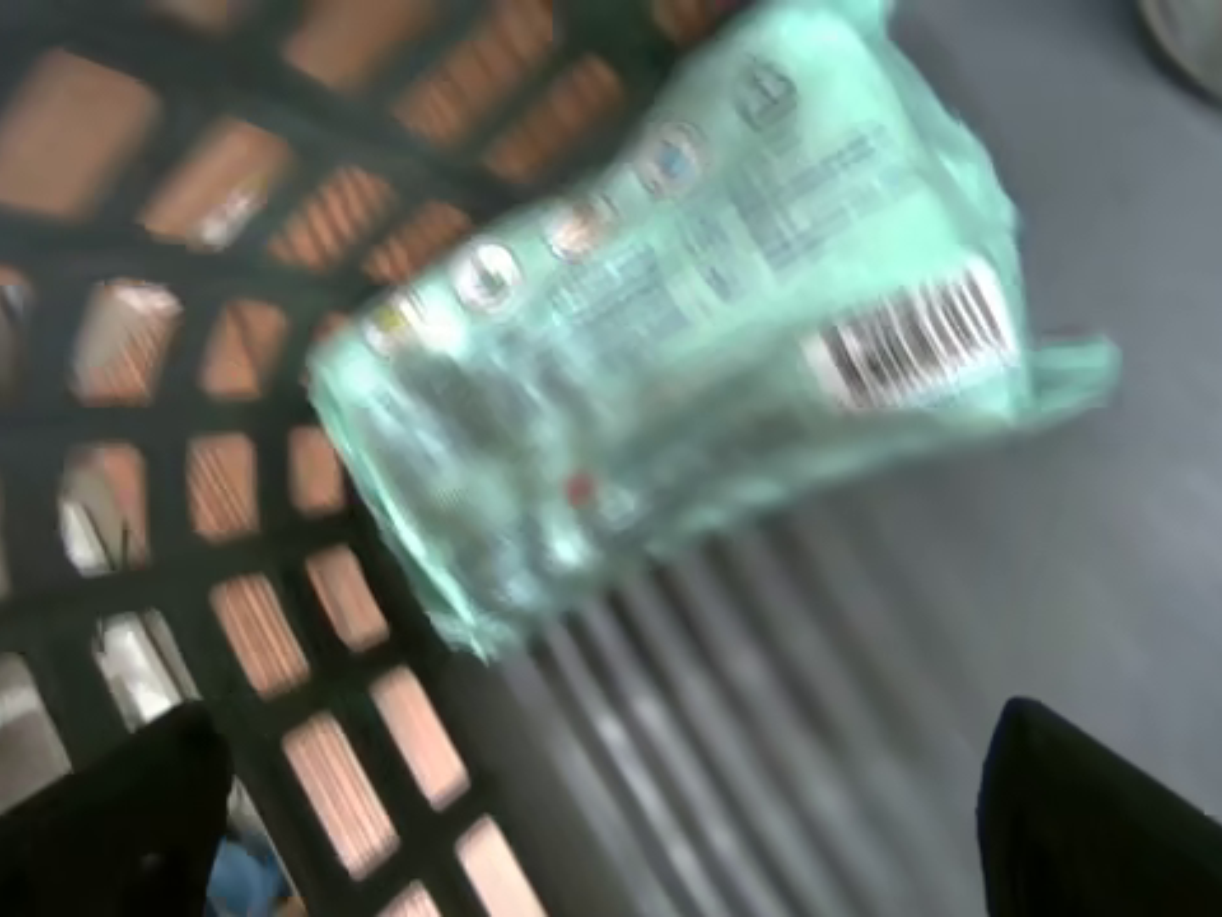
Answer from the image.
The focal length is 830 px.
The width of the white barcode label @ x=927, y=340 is 16 mm.
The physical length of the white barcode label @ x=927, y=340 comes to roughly 28 mm.
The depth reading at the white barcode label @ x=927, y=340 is 123 mm.
